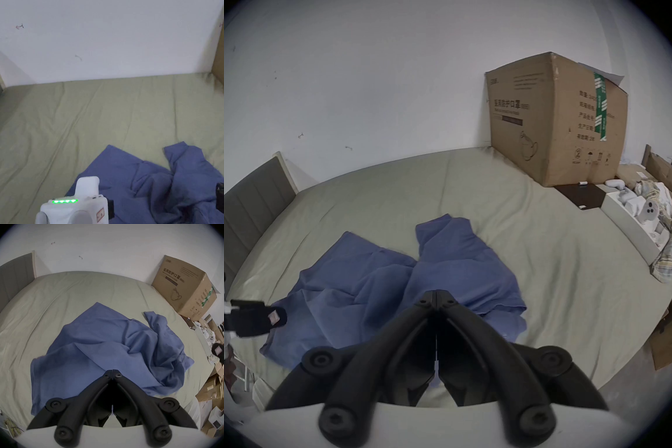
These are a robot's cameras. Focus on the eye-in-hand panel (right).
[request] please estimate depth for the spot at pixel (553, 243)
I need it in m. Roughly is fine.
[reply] 0.35 m
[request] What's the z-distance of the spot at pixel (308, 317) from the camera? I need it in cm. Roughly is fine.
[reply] 22 cm
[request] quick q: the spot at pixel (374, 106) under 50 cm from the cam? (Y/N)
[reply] N
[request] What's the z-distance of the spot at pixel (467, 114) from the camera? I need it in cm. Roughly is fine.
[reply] 88 cm
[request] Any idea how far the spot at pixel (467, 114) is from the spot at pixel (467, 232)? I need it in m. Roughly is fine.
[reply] 0.85 m
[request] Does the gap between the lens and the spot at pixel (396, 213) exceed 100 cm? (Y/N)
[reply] N
